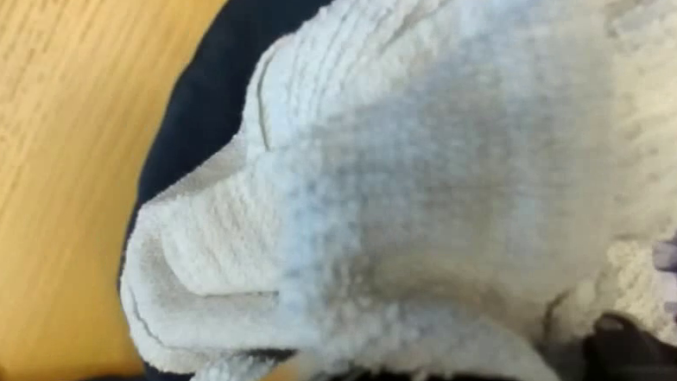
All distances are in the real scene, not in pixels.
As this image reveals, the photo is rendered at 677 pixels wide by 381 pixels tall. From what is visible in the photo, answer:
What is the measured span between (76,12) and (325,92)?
17.3cm

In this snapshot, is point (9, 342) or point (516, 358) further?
point (9, 342)

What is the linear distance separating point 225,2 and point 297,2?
0.028 m

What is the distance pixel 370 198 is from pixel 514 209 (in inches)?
1.04

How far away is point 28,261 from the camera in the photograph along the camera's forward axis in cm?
26.9

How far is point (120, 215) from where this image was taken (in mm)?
267

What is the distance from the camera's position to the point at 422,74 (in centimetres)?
11.7

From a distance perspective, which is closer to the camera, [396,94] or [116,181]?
[396,94]

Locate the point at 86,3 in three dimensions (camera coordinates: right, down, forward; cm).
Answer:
(-9.5, -7.1, 25.9)

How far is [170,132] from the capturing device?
0.257m

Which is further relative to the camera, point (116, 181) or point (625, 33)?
point (116, 181)

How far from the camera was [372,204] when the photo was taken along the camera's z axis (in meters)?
0.113

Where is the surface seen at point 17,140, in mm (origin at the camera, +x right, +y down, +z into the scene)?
(-125, -19, 265)

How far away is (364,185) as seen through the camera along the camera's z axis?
11.4 centimetres

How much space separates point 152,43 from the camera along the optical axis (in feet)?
0.854

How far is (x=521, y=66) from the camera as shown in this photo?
0.109 meters

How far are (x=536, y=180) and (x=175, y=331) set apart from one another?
0.085m

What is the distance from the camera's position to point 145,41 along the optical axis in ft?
0.854

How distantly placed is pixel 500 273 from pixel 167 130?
175 millimetres

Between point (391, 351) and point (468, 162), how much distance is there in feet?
0.118

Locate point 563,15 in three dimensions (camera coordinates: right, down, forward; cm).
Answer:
(3.9, -3.0, 10.8)
